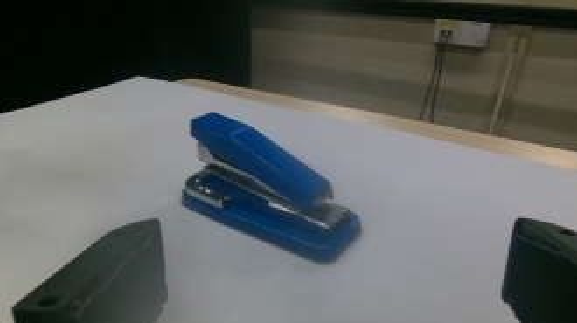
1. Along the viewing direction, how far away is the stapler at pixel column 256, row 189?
From where the picture was taken, the stapler at pixel column 256, row 189 is about 259 mm away.
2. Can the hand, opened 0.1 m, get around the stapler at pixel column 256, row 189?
Yep
